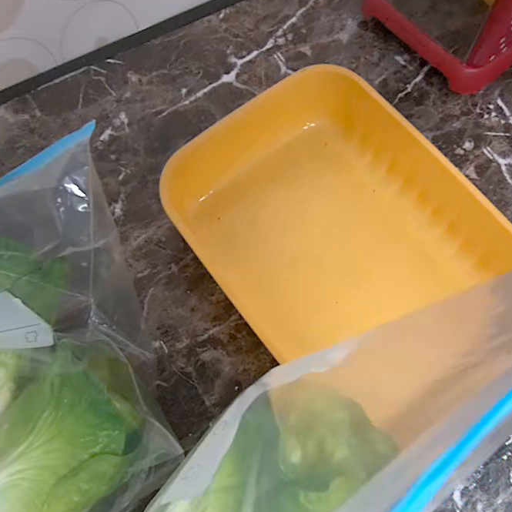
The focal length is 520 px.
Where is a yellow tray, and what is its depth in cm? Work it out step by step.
Location: (332, 221)
Endpoints: (230, 298), (434, 147)
Apparent size = sqrt((434 - 230)**2 + (298 - 147)**2) = 254 px
Actual size ~ 24.6 cm
Distance from the camera = focal length * actual size / apparent size = 520 * 24.6 / 254 = 50.4 cm
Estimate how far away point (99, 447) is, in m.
0.369
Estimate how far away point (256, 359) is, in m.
0.503
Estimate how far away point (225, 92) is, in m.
0.614
